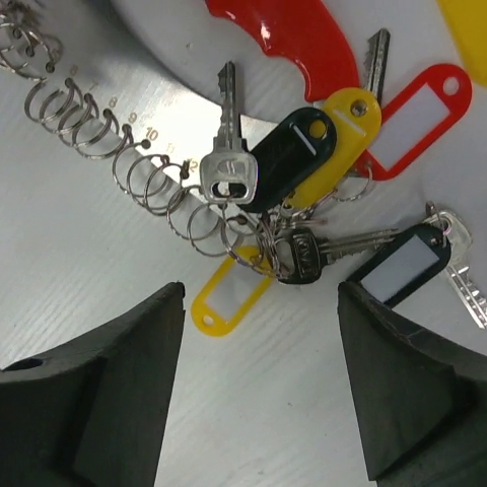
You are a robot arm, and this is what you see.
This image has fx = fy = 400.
Panning which way, right or left, would bring the yellow tag at (352, 109) through the centre of the view before it exits? right
To move the view from the yellow tag at (352, 109) over to the silver key at (228, 169), should the frame pan right or left? left
